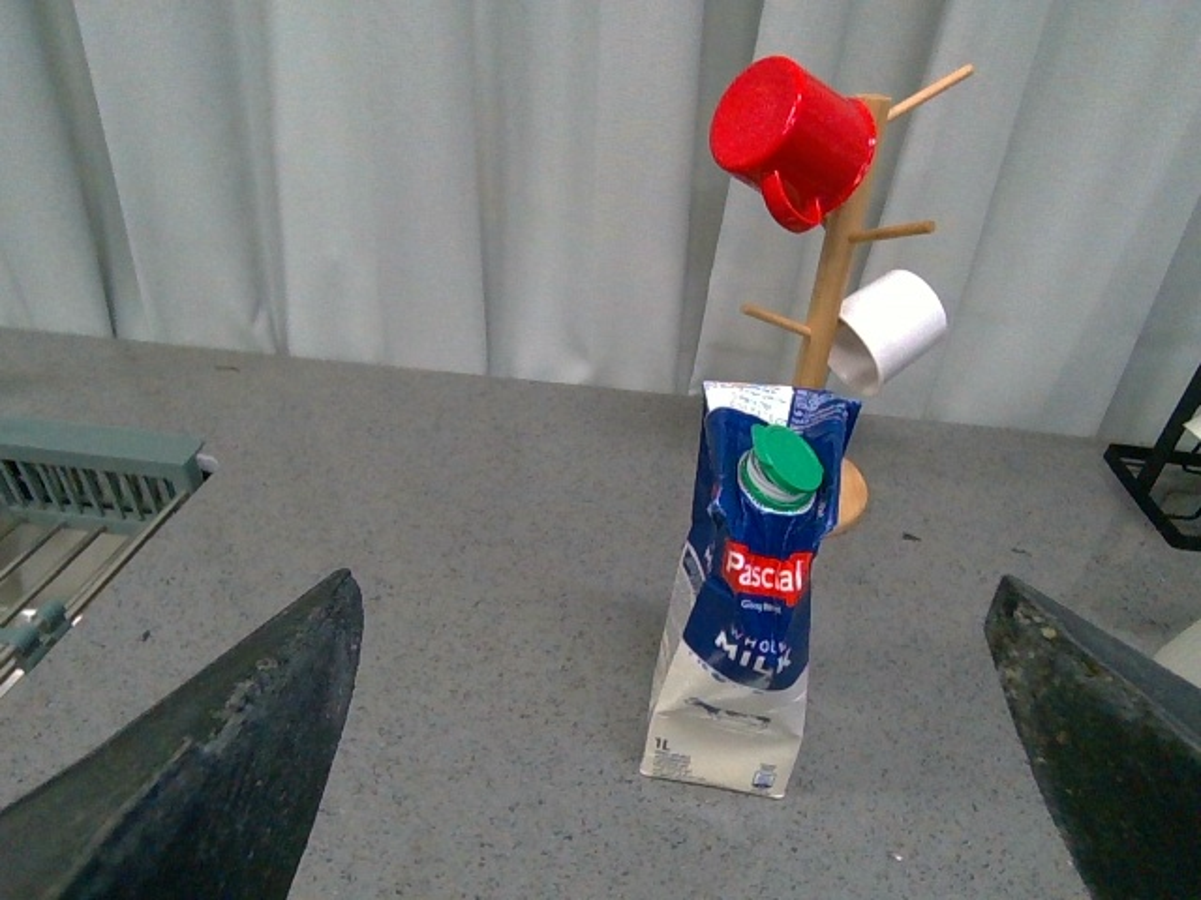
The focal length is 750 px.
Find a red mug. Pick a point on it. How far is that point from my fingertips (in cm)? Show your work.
Where the fingertips would meet: pixel (675, 598), depth: about 10.2 cm
Red mug: pixel (794, 139), depth: about 39.6 cm
Ahead = object depth - fingertip depth = 39.6 - 10.2 = 29.4 cm
Right of the fingertips: about 9.3 cm
Down from the fingertips: about -19.0 cm
Distance = sqrt(ahead^2 + right^2 + down^2) = sqrt(29.4^2 + 9.3^2 + (-19.0)^2) = 36.2 cm
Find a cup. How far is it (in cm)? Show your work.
Location: (894, 317)
Edge pixels: (832, 371), (929, 288)
Span in pixels = sqrt((929 - 832)^2 + (371 - 288)^2) = 128 px
Physical span: about 8.8 cm
Distance = focal length * physical span / span in pixels = 750 * 8.8 / 128 = 51.6 cm
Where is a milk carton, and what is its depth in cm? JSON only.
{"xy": [732, 674], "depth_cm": 30.3}
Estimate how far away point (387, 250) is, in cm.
67.9
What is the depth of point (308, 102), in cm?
61.5
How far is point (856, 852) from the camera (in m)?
0.358
